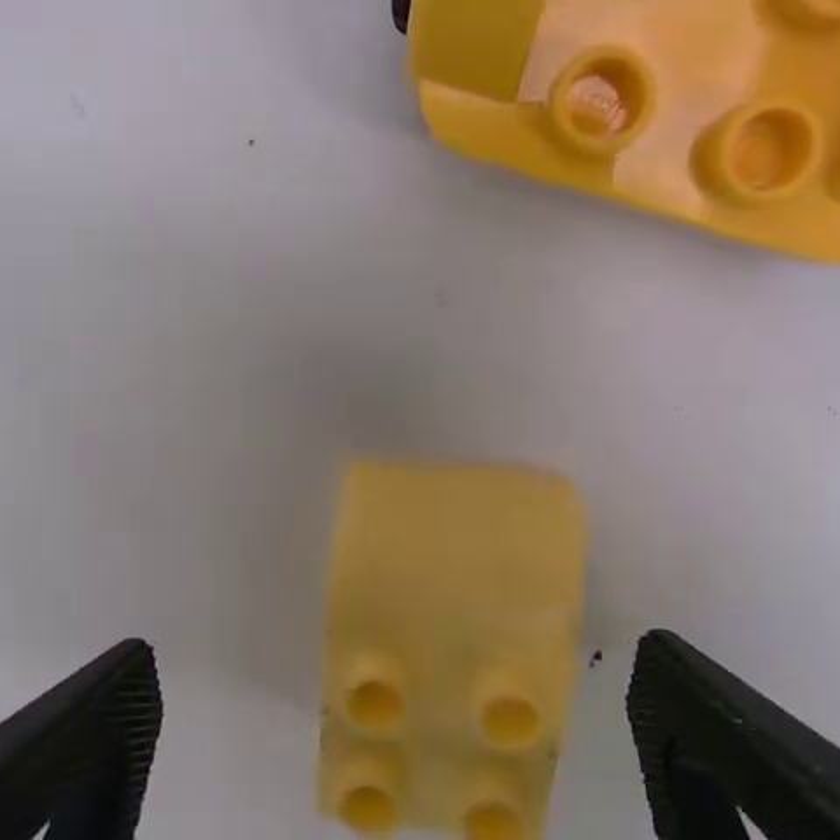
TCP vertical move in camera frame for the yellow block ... up
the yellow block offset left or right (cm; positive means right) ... 0.7
